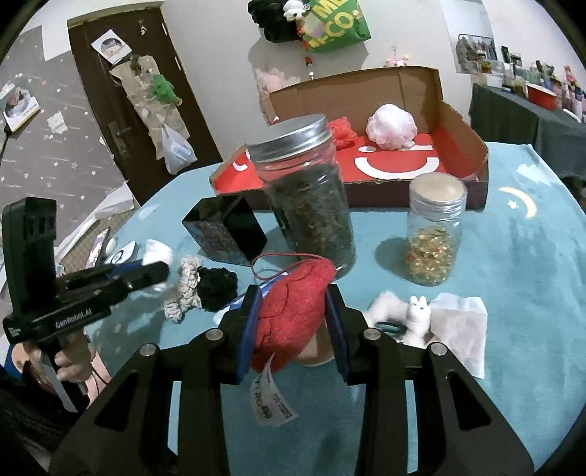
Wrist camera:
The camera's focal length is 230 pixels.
**Length of the straight line joining the point at (x=337, y=223) and the black fluffy scrunchie at (x=216, y=287)? Tell me briefly.**
The distance is about 4.7 in.

**Work out how far the paper tag at (x=273, y=403) is from the camera's viewpoint. Tell me briefly.**
Approximately 2.7 in.

**Tell me how much more distant the point at (x=188, y=168) is than the black box at (x=225, y=229). Tell me briefly.**
Roughly 47.8 in.

